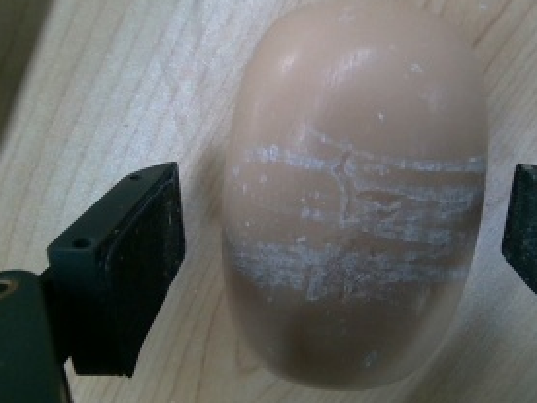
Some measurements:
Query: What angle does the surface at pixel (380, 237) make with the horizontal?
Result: 3 deg
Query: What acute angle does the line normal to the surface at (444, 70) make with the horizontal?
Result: 60 deg
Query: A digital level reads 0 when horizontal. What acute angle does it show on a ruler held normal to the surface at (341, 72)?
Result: 69 deg
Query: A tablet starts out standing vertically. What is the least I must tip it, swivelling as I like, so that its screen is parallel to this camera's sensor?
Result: 74 deg
